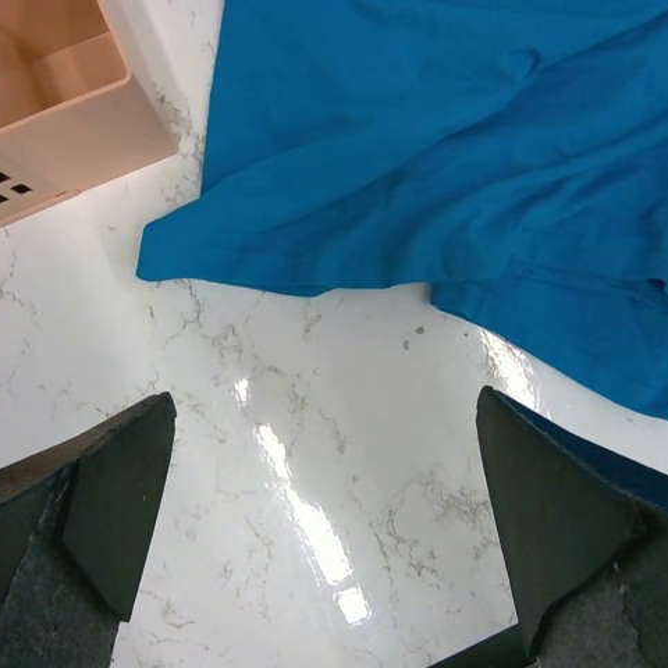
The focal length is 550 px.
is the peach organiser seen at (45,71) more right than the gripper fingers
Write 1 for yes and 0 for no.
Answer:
0
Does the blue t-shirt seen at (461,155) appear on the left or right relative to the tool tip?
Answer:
It's right for the blue t-shirt seen at (461,155).
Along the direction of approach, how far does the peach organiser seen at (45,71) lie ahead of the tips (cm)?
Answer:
23.7 centimeters.
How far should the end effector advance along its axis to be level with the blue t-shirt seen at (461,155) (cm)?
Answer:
19.3 centimeters or so.
